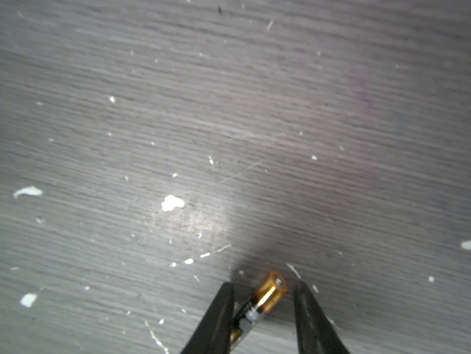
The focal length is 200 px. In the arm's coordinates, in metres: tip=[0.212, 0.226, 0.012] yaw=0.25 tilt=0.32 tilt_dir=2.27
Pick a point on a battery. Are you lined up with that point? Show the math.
Battery: at (260, 306)
Going straight down, the gripper lands at: (262, 292)
Error right in the picture ≈ 0.000 m
Error up in the picture ≈ -0.002 m
Picture right, in the arm's axes = (cos(yaw), sin(yaw)) = (cos(0.25), sin(0.25)) = (0.969, 0.247)
Picture up, in the arm's axes = (-sin(yaw), cos(yaw)) = (-0.247, 0.969)
Move = error right * picture right + error up * picture up = 0.000 * (0.969, 0.247) + (-0.002) * (-0.247, 0.969) = (0.000, -0.002) m
New position = tip + move = (0.212, 0.226) + (0.000, -0.002) = (0.212, 0.224) m
Length of the move = sqrt(0.000^2 + (-0.002)^2) = 0.002 m
Lined up (within 0.02 m)? 0.002 < 0.02, so yes
